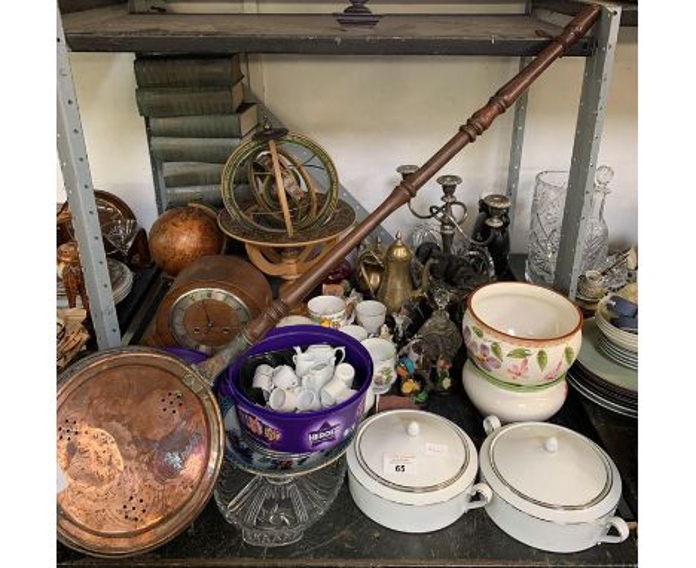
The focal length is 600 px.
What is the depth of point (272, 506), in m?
0.99
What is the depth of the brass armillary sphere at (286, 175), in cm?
130.2
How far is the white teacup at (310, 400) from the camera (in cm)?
93.8
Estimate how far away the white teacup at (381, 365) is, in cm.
118.2
